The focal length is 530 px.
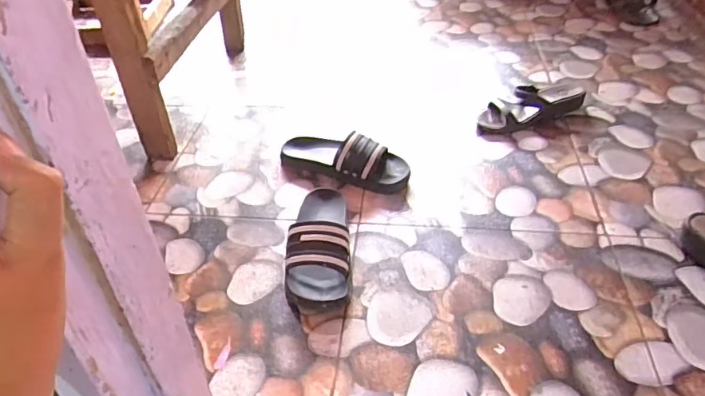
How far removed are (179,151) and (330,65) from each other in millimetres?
555

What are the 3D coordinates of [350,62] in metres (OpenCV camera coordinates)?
(-0.006, -0.376, 1.502)

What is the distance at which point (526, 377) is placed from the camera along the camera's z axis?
0.683 m

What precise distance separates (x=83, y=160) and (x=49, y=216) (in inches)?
2.33

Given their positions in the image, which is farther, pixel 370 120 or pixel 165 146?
pixel 370 120

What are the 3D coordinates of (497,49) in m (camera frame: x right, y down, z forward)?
(0.383, -0.394, 1.463)

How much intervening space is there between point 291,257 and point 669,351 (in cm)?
52.1

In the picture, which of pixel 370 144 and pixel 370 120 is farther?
pixel 370 120

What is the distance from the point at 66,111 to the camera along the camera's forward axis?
0.865 feet

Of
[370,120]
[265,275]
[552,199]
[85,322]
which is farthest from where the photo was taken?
[370,120]

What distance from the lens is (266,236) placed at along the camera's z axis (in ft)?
2.983

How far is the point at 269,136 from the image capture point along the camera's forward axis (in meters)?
1.172

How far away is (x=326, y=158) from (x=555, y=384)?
54.1 cm

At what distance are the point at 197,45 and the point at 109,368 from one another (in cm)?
161.9

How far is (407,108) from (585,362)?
73.0 centimetres

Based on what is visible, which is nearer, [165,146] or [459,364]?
[459,364]

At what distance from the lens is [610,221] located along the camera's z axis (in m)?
0.909

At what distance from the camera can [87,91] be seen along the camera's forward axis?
11.05 inches

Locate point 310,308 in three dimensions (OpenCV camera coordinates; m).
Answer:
(-0.061, 0.162, 0.776)

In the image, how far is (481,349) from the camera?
28.26 inches

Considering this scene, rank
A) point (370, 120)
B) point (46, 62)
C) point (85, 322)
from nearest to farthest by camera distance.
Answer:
1. point (46, 62)
2. point (85, 322)
3. point (370, 120)

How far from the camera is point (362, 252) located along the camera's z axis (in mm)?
869

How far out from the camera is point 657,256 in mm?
818
